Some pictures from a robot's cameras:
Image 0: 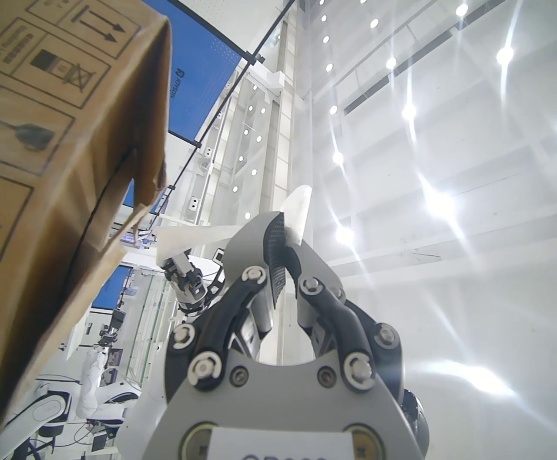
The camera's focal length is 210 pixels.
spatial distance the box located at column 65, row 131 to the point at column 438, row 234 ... 15.4ft
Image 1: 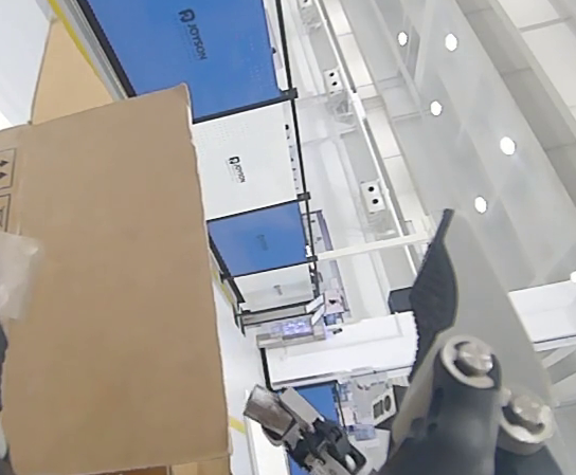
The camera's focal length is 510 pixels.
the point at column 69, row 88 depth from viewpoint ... 1.2ft
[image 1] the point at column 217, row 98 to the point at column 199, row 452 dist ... 10.5ft
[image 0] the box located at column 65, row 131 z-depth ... 0.3ft
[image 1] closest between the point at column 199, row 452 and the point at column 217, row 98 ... the point at column 199, row 452
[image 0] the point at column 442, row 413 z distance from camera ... 9.6ft
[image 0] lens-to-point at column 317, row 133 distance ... 20.7ft
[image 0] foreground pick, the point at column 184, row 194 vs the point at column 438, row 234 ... the point at column 438, row 234
